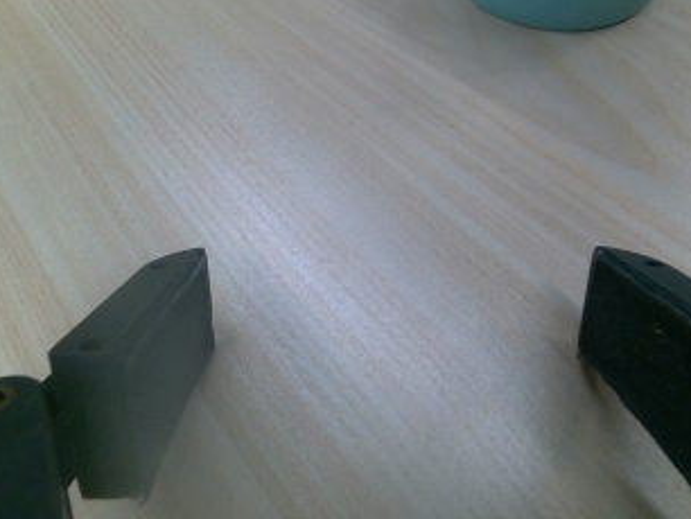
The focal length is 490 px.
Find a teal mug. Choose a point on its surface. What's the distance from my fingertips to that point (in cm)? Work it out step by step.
Where the fingertips would meet: at (392, 276), depth ≈ 11.2 cm
Teal mug: at (567, 5), depth ≈ 14.1 cm
Forward = object depth - fingertip depth = 14.1 - 11.2 = 2.9 cm
Right of the fingertips ≈ 5.3 cm
Down from the fingertips ≈ -7.7 cm
Distance = sqrt(forward^2 + right^2 + down^2) = sqrt(2.9^2 + 5.3^2 + (-7.7)^2) = 9.8 cm
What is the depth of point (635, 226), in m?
0.117
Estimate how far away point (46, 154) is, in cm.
13.1
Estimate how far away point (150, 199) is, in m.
0.123
